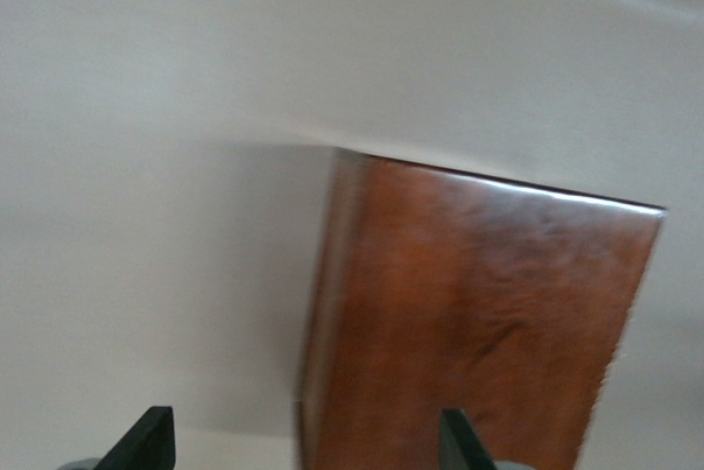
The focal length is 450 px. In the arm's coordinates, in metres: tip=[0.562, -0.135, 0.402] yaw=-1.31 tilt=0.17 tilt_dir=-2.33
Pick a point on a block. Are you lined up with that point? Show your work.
Block: pixel (474, 293)
Where the gripper would land: (296, 234)
Gap right in the picture ≈ 0.145 m
Gap up in the picture ≈ -0.016 m
Picture right, in the arm's axes = (cos(yaw), sin(yaw)) = (cos(-1.31), sin(-1.31)) = (0.258, -0.966)
Picture up, in the arm's axes = (-sin(yaw), cos(yaw)) = (0.966, 0.258)
Move = gap right × picture right + gap up × picture up = 0.145 × (0.258, -0.966) + (-0.016) × (0.966, 0.258) = (0.022, -0.144) m
New position = tip + move = (0.562, -0.135) + (0.022, -0.144) = (0.584, -0.279) m
Length of the move = √(0.022² + (-0.144)²) = 0.146 m
Lined up (within 0.02 m)? 0.146 ≥ 0.02, so no
